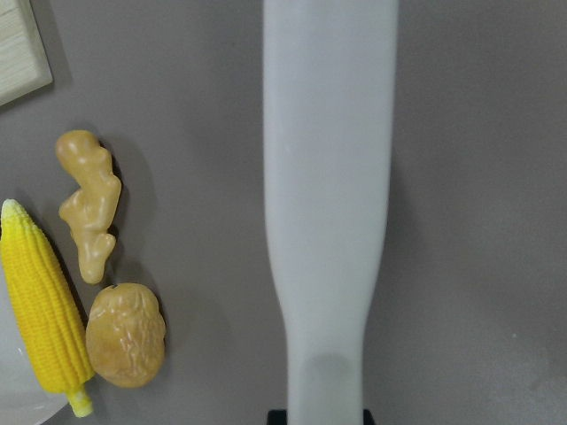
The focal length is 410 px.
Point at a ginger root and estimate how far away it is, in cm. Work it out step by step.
Location: (89, 208)
Endpoints: (86, 131), (95, 283)
Span in pixels = sqrt((95 - 86)^2 + (283 - 131)^2) = 152 px
Actual span: about 13.6 cm
Depth = focal length * actual span / span in pixels = 410 * 13.6 / 152 = 36.7 cm
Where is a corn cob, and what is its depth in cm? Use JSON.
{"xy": [50, 325], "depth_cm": 37.3}
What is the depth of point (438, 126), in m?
0.290
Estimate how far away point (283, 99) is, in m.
0.108
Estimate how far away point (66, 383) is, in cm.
37.5
